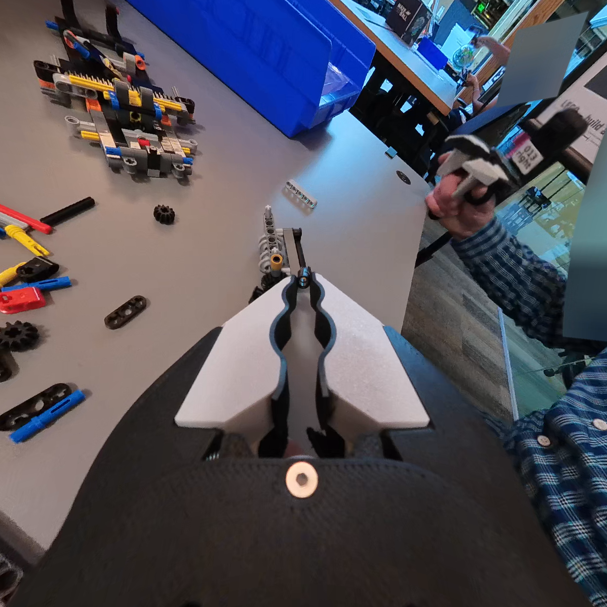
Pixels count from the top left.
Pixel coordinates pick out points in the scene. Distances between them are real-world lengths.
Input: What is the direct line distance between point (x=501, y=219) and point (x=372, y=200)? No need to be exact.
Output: 428 centimetres
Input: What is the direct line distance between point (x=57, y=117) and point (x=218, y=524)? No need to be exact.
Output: 27 centimetres
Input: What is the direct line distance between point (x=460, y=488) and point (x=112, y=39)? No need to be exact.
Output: 40 centimetres
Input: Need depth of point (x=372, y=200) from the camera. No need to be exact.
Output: 36 centimetres
